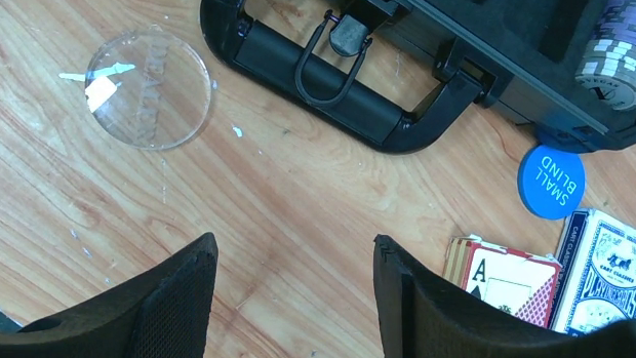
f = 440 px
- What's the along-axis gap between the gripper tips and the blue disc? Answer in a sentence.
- The axial distance from the jaws to the blue disc is 10.6 cm.
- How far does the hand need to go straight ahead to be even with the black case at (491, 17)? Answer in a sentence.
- The forward distance from the fingertips along the gripper's axis to the black case is 11.9 cm.
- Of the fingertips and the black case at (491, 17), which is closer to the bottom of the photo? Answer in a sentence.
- The fingertips are closer to the bottom edge than the black case at (491, 17).
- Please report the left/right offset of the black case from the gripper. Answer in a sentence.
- Relative to the jaws, the side-to-side position of the black case is 9.2 cm to the right.
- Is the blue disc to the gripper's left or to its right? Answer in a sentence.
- To bring the tool in line with the blue disc, nudge it right.
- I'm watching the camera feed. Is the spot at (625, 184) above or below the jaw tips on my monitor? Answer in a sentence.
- The spot at (625, 184) appears above the jaw tips in the image.
